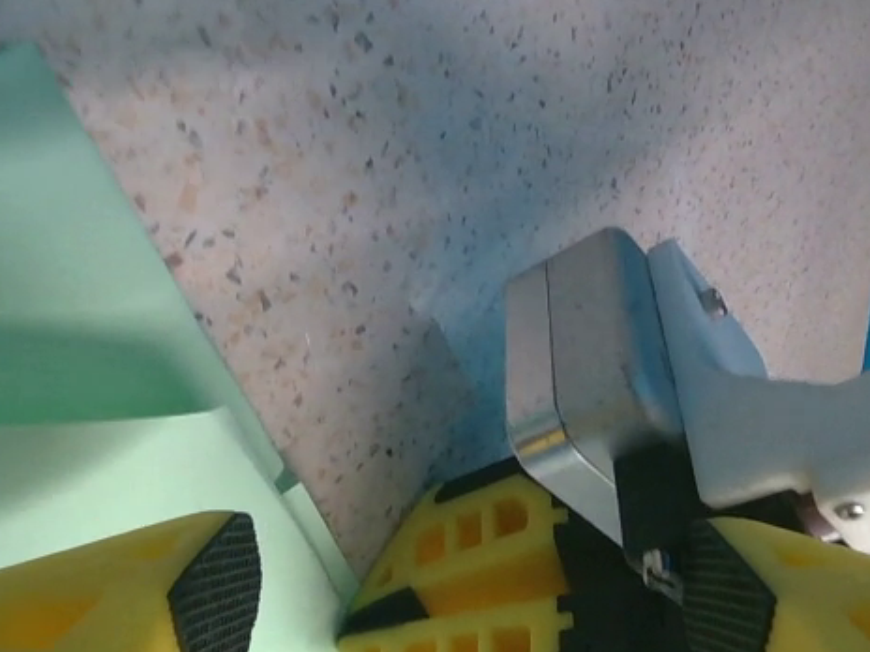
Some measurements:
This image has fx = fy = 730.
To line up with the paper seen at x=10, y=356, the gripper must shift left.
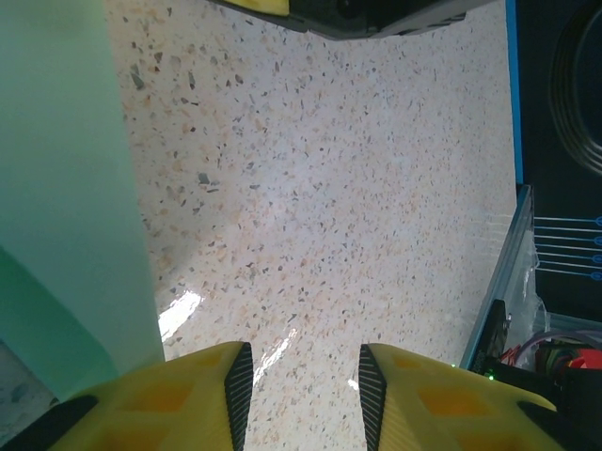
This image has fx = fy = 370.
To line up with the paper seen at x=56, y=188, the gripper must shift left.
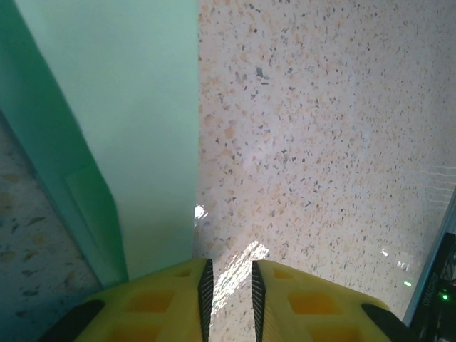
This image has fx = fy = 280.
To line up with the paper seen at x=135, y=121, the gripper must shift left.
